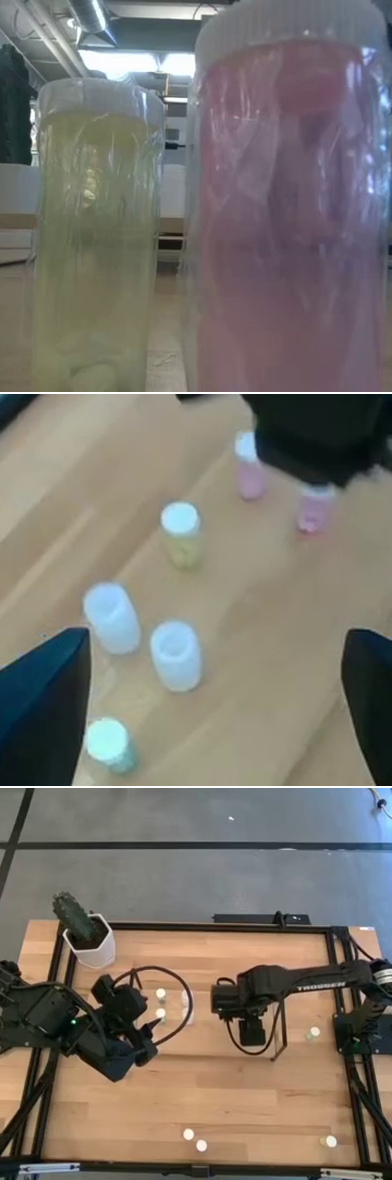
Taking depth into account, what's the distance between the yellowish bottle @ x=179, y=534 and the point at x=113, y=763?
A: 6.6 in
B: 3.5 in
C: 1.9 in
A
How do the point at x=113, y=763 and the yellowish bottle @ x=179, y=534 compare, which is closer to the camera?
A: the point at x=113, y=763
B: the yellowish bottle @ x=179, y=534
A
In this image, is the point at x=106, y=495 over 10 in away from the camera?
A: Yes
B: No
A
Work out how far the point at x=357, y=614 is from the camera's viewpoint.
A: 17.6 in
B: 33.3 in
A
